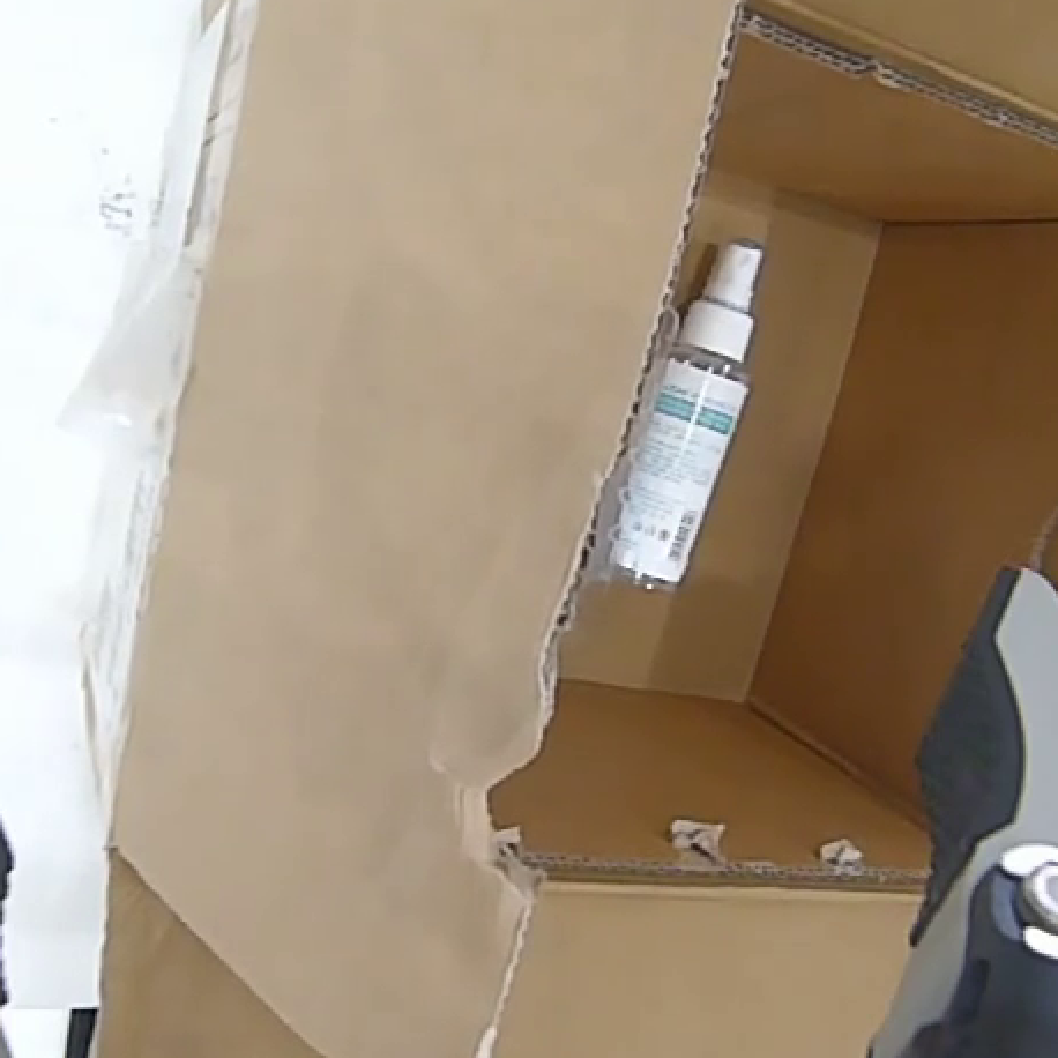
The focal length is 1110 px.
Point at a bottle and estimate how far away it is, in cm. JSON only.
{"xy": [698, 391], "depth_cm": 42.7}
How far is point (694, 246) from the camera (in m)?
0.452
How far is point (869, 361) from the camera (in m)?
0.482
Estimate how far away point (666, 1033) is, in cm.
30.6
